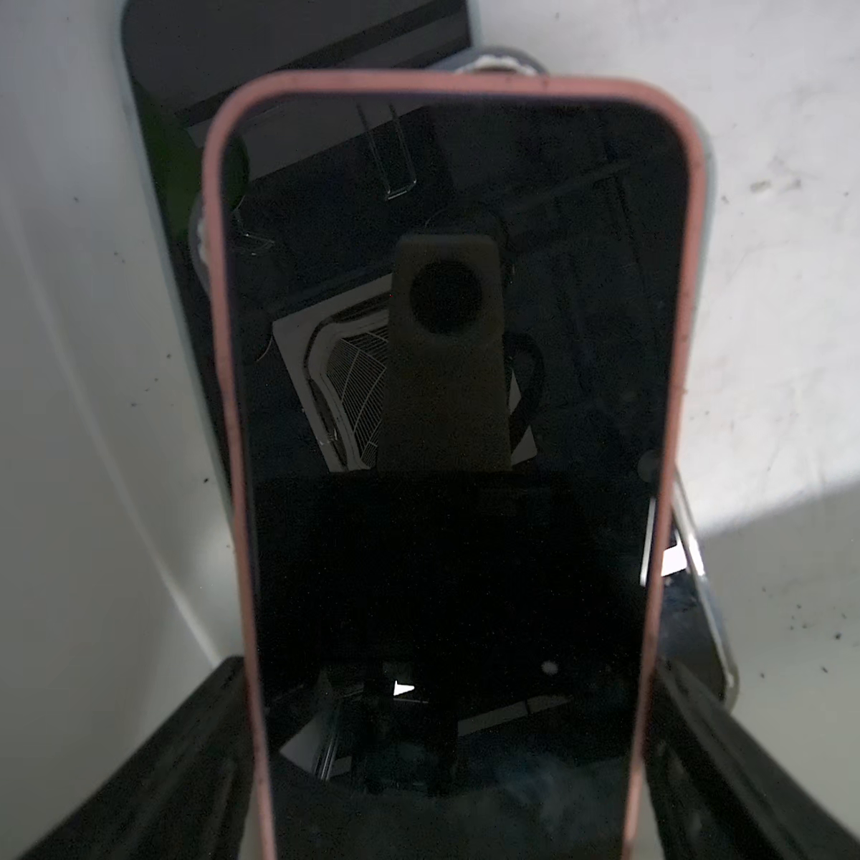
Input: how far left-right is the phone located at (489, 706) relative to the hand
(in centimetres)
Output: The TCP must translate sideways to align with the phone, by 0.7cm right.
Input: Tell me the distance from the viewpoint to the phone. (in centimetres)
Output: In this image, the depth of the phone is roughly 8.4cm.
